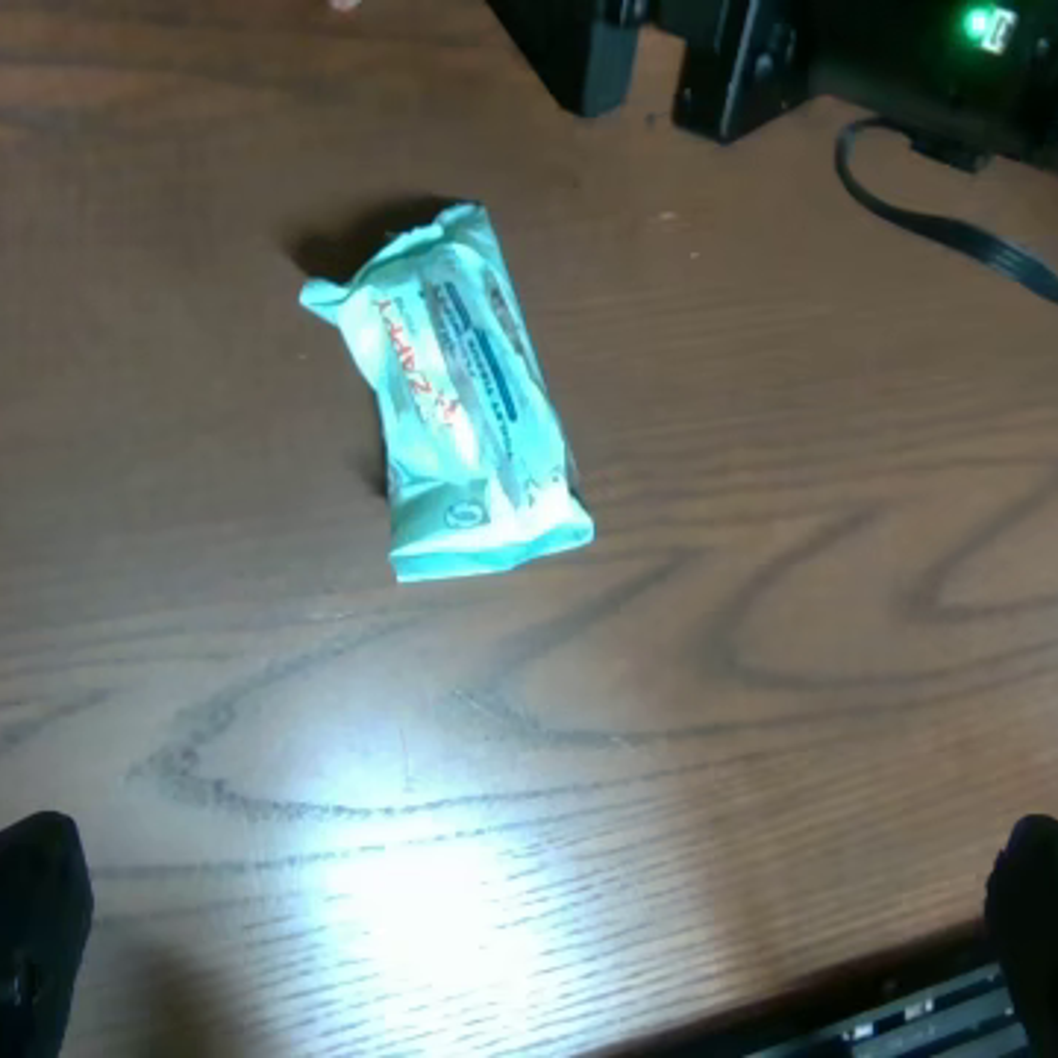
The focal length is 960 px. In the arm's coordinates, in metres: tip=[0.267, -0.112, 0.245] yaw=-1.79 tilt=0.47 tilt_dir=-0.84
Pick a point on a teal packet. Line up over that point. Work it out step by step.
Teal packet: pixel (424, 312)
Spot straight below the gripper: (327, 567)
Gap right in the picture ≈ 0.027 m
Gap up in the picture ≈ 0.086 m
Picture right, in the arm's axes = (cos(yaw), sin(yaw)) = (cos(-1.79), sin(-1.79)) = (-0.217, -0.976)
Picture up, in the arm's axes = (-sin(yaw), cos(yaw)) = (0.976, -0.217)
Move = gap right · picture right + gap up · picture up = 0.027 · (-0.217, -0.976) + 0.086 · (0.976, -0.217) = (0.078, -0.045) m
New position = tip + move = (0.267, -0.112) + (0.078, -0.045) = (0.345, -0.157) m
Distance to move = √(0.078² + (-0.045)²) = 0.090 m
Lined up before moving (within 0.02 m)? 0.090 ≥ 0.02, so no
